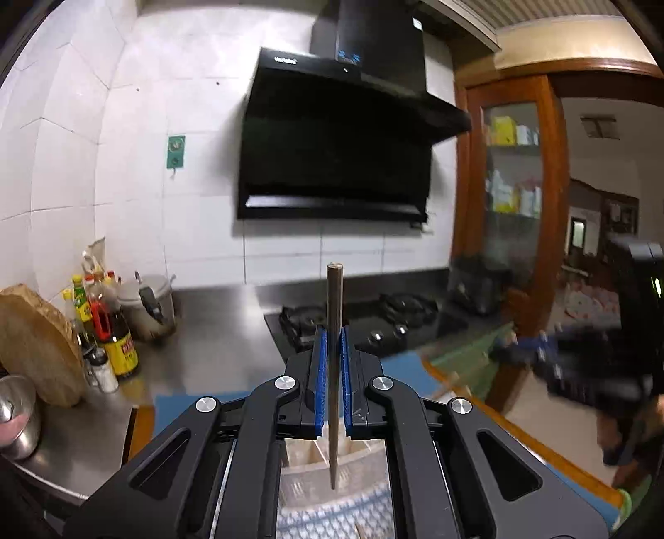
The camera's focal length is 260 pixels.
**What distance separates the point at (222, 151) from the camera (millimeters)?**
Somewhere near 834 mm.

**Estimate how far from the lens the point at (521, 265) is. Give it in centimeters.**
Around 109.2 cm.

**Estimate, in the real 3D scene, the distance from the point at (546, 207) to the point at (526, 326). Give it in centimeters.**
60.5 cm or so.

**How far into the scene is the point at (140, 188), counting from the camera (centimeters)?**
The point at (140, 188) sits about 72.7 cm away.

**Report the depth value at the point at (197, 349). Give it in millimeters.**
Close to 702 mm.

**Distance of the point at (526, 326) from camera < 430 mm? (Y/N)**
N

